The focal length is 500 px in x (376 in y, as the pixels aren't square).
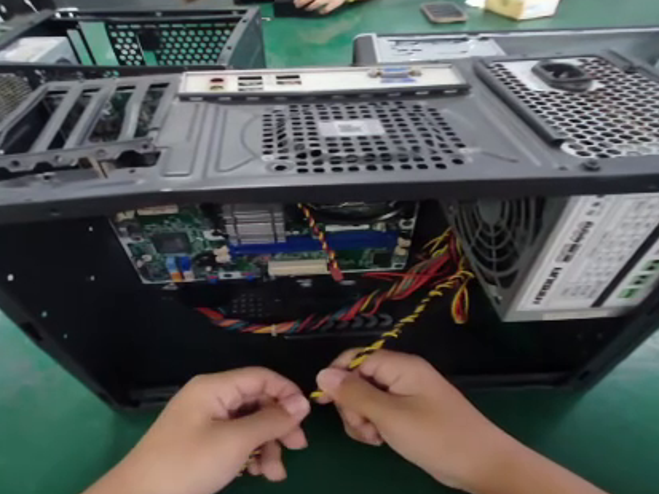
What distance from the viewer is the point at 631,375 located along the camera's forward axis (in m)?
0.424

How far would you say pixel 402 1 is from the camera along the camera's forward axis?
131.6 centimetres

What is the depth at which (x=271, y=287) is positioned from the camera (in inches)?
18.75

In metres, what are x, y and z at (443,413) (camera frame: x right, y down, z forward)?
(0.063, 0.125, 0.300)

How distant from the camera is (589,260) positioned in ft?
0.847

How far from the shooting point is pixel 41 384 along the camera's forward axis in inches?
15.23

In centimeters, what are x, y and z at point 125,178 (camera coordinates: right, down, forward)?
(-8.2, -3.6, 19.0)

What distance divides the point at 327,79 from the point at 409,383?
0.244m

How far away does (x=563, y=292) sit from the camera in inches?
11.15

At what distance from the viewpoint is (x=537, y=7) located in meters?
1.125

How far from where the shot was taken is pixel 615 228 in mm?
236

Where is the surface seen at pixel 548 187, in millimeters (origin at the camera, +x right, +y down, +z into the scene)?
(83, -31, 203)

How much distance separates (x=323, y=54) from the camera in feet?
4.029
